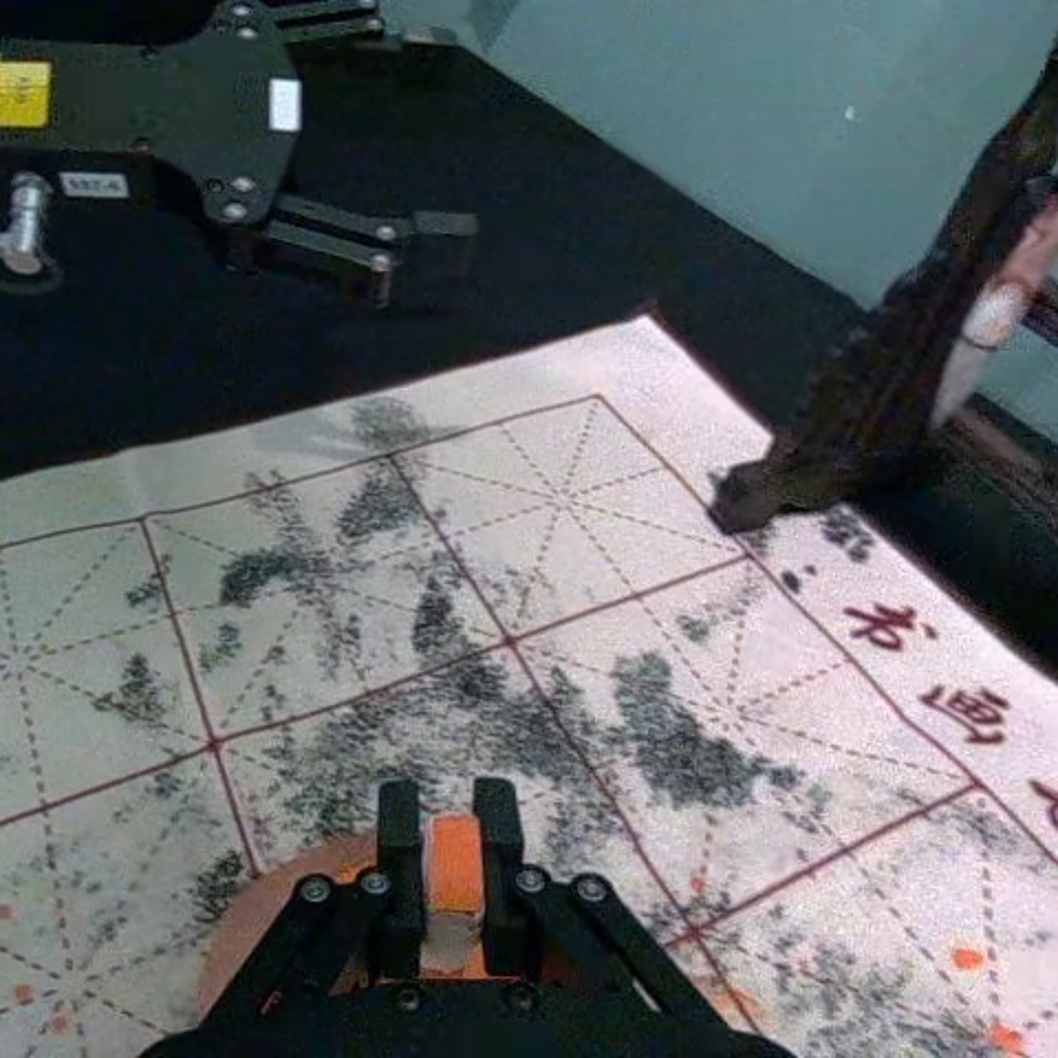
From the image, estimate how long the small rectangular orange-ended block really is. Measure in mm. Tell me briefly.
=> I make the small rectangular orange-ended block about 17 mm.
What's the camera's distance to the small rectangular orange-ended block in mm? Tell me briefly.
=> It's about 149 mm away.
